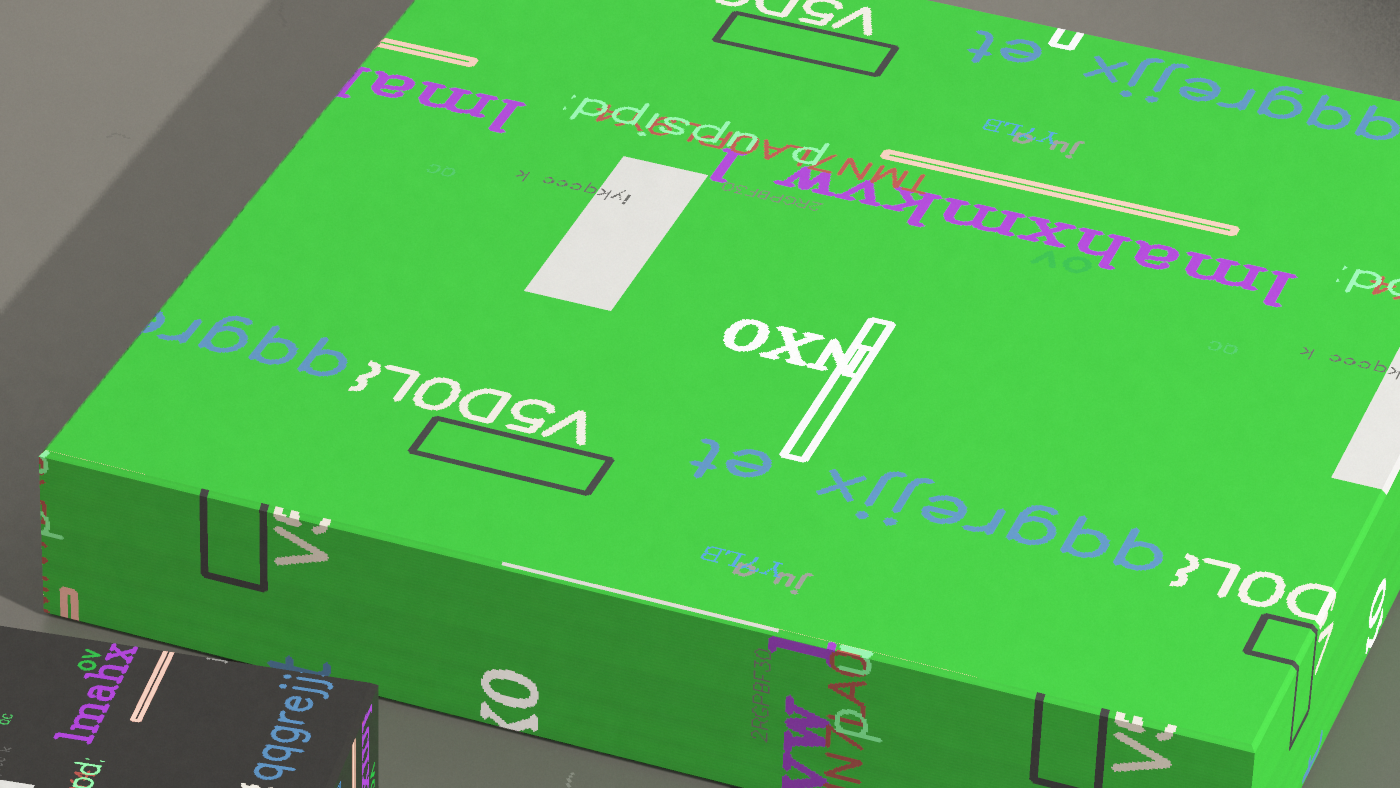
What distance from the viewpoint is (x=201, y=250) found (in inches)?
42.56

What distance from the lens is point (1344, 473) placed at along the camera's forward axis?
983 mm

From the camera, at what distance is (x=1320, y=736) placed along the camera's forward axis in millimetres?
973

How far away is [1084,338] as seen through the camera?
3.319 ft

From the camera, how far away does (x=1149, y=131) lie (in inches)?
41.85

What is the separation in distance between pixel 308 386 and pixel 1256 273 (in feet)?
0.50

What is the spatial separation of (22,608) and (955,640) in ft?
0.49

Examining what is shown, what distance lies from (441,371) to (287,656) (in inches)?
2.02

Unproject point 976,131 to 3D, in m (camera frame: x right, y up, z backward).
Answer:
(0.045, 0.043, -1.061)

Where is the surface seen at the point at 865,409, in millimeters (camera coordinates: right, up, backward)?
(25, -2, -994)

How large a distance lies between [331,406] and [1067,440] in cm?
11.2

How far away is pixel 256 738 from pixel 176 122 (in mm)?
292

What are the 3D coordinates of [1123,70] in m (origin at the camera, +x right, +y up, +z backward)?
(0.070, 0.053, -1.079)

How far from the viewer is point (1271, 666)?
0.94 m

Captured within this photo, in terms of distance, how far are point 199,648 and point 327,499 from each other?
3.5 centimetres

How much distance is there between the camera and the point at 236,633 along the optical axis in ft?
3.22

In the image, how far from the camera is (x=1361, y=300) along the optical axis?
1.02 meters

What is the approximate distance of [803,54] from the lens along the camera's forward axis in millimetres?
1080

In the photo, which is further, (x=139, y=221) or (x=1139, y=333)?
(x=139, y=221)

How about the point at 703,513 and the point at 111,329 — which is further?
the point at 111,329

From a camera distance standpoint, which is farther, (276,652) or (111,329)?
(111,329)
